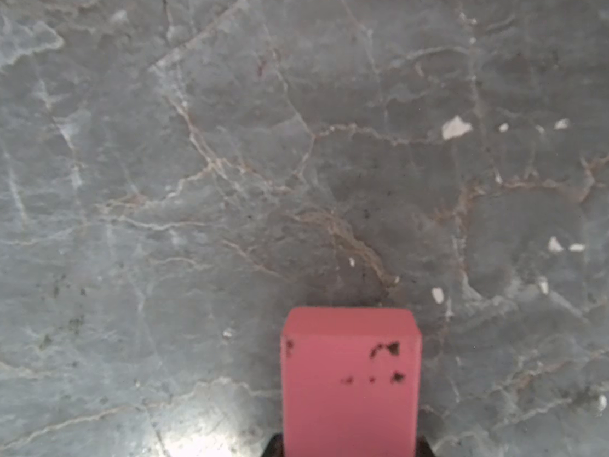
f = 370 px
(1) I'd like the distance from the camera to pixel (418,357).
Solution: about 7.9 cm
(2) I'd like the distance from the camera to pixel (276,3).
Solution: about 8.9 cm
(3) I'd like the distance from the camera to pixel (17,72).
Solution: about 9.6 cm
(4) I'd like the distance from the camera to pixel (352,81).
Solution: about 8.9 cm
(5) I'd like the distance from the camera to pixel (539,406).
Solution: about 9.1 cm
